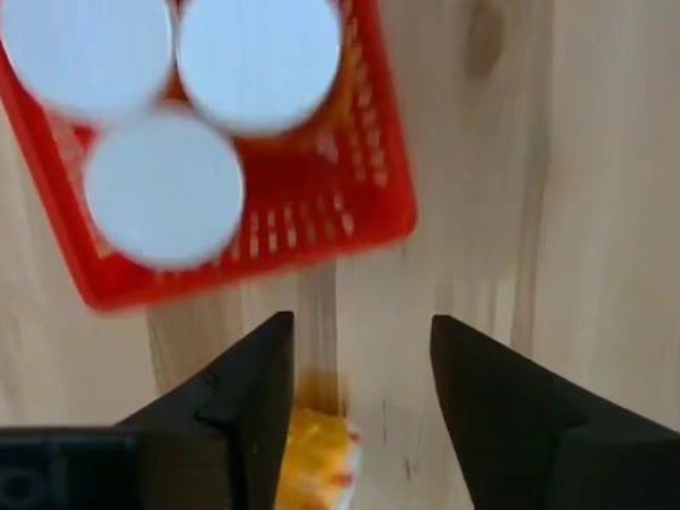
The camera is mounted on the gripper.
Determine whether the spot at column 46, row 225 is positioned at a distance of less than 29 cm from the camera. Yes
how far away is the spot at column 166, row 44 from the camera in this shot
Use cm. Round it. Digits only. 12
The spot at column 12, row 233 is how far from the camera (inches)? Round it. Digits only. 8
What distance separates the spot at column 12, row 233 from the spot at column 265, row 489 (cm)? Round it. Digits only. 18
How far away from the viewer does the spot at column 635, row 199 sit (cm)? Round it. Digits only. 22
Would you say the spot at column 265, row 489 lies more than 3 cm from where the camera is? Yes
